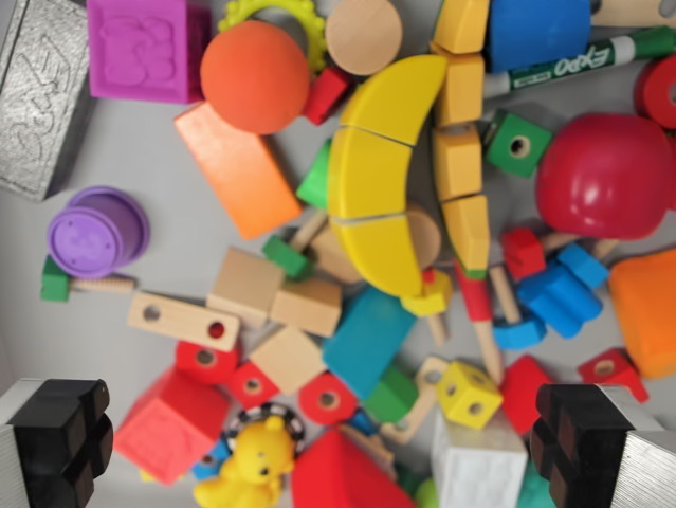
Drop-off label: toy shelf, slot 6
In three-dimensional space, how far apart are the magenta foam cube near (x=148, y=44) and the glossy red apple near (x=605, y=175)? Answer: The distance is about 0.264m.
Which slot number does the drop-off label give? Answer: The label gives slot 6.
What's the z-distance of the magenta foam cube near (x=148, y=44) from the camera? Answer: I'd say 0.298m.
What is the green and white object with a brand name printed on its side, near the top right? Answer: An Expo marker
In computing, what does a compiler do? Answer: A compiler translates source code into a lower-level form, such as machine code, that a computer can run.
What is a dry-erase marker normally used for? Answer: It is used for writing on whiteboards.
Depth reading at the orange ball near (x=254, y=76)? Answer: It's 0.283m away.
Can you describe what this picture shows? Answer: A jumble of colorful toys and wooden blocks is spread over a grey surface, with the dark-tipped jaws of a gripper at the bottom corners.
